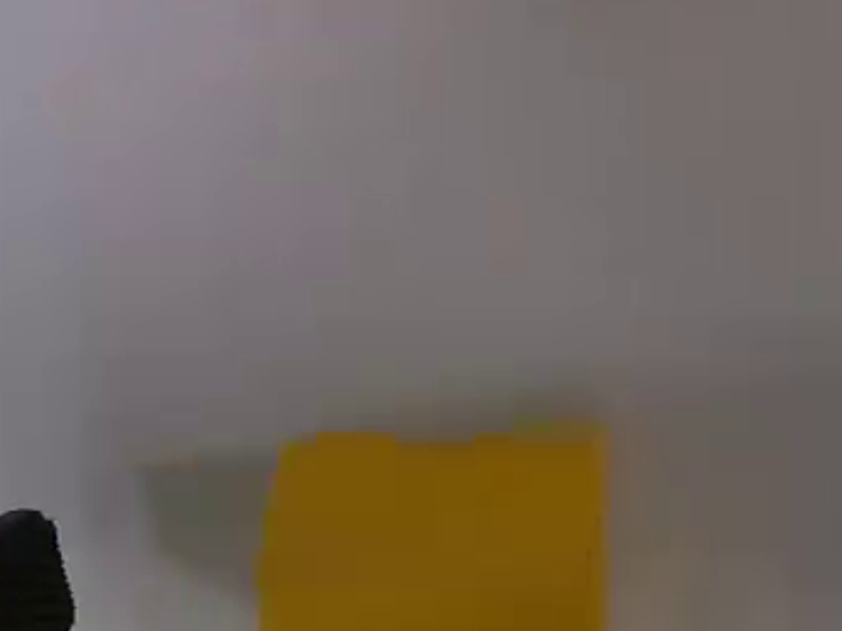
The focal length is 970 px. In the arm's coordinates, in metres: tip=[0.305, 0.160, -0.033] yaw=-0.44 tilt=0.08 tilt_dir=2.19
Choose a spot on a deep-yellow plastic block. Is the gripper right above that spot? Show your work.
Deep-yellow plastic block: pixel (433, 602)
Where the gripper would land: (523, 560)
Error right in the image ≈ -0.007 m
Error up in the image ≈ 0.008 m (as if seen from straight overhead; perspective puts the point's pixel below the landing spot)
Image right, in the arm's axes = (cos(yaw), sin(yaw)) = (cos(-0.44), sin(-0.44)) = (0.905, -0.426)
Image up, in the arm's axes = (-sin(yaw), cos(yaw)) = (0.426, 0.905)
Move = error right × image right + error up × image up = -0.007 × (0.905, -0.426) + 0.008 × (0.426, 0.905) = (-0.003, 0.010) m
Target = tip + move = (0.305, 0.160) + (-0.003, 0.010) = (0.302, 0.170) m
Length of the move = √((-0.003)² + 0.010²) = 0.010 m
Lined up (within 0.02 m)? 0.010 < 0.02, so yes
